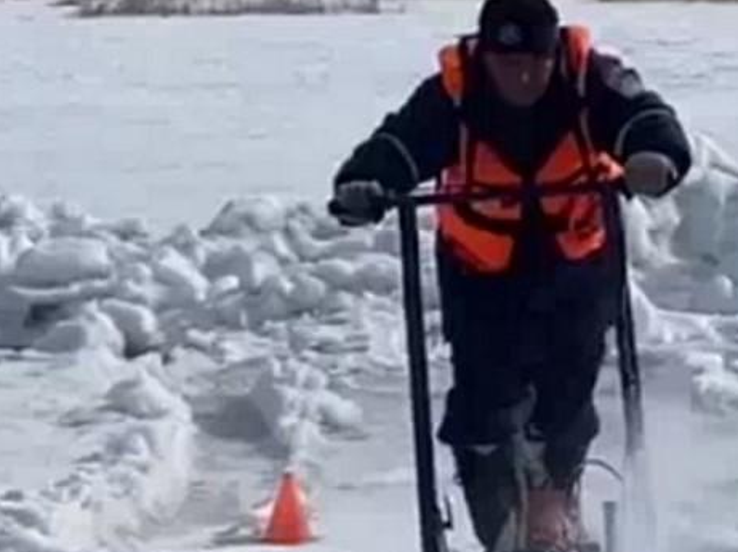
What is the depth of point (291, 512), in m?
7.617
